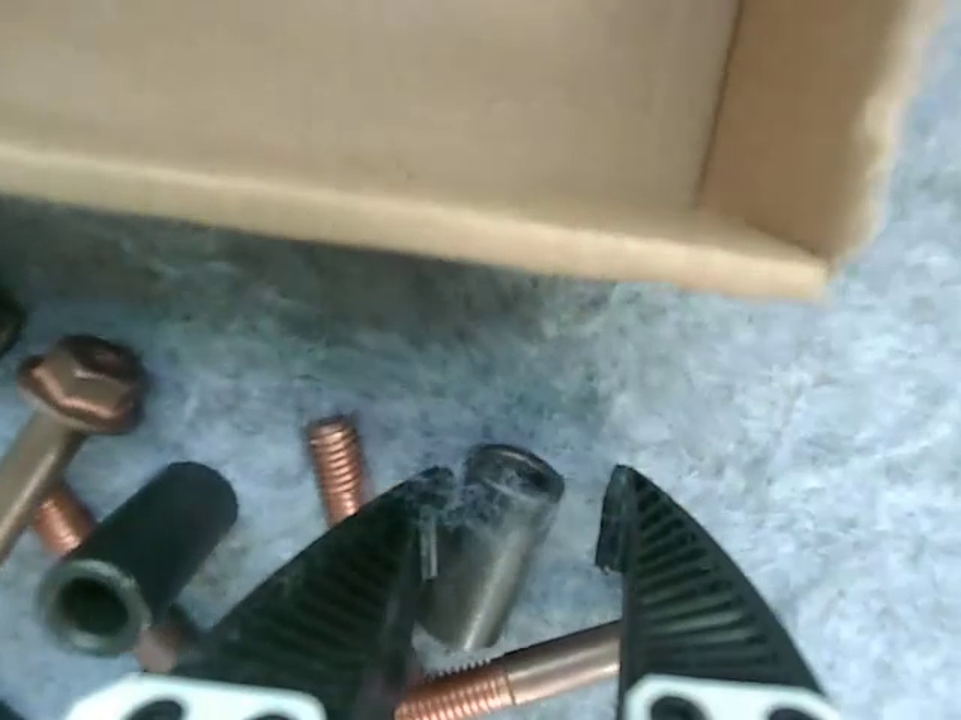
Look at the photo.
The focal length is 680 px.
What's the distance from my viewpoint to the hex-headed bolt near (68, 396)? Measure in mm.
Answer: 112 millimeters
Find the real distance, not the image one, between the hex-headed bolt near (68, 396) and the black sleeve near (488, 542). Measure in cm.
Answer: 7 centimeters
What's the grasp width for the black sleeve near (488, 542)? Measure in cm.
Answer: 2 centimeters
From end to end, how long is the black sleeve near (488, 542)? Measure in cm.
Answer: 4 centimeters
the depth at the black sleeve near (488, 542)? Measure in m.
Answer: 0.11 meters
